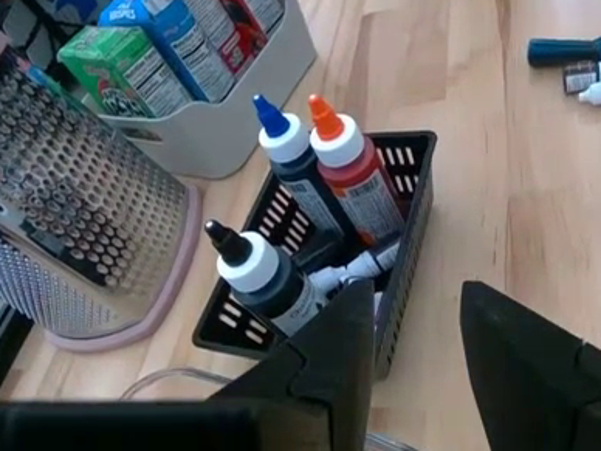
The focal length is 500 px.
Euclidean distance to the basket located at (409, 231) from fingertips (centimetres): 16.7
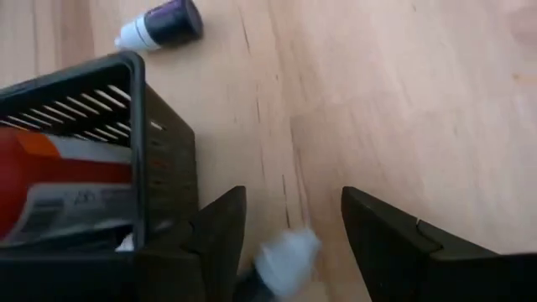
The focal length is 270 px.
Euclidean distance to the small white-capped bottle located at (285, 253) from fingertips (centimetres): 2.5
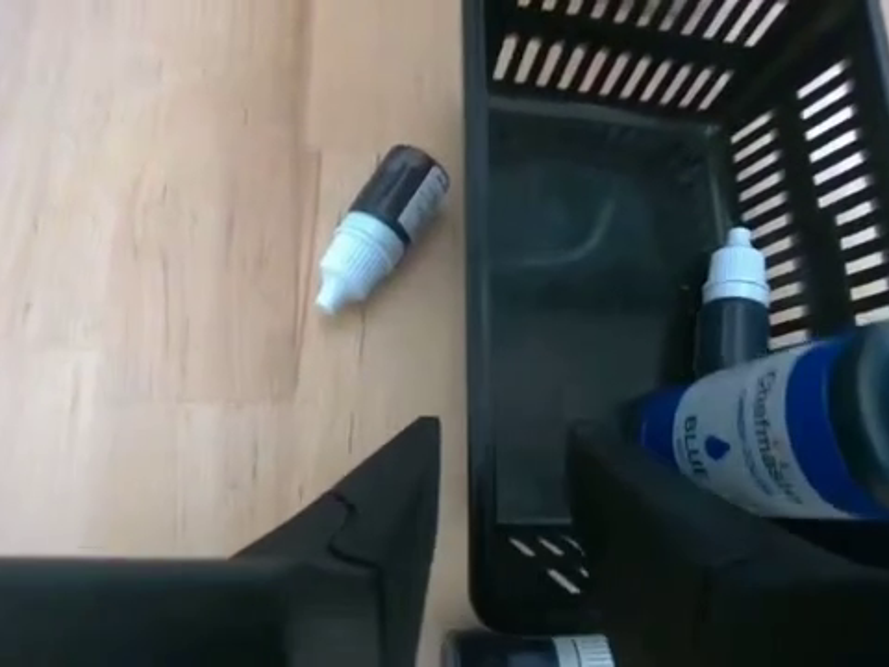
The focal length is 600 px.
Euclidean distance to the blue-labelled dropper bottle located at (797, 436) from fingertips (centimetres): 5.1
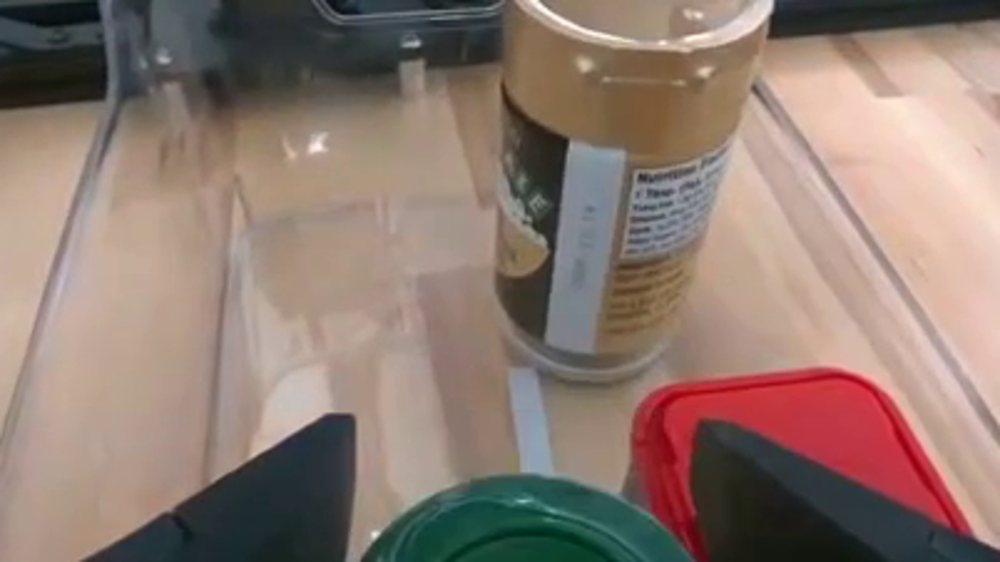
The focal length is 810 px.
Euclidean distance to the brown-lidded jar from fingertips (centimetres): 9.1
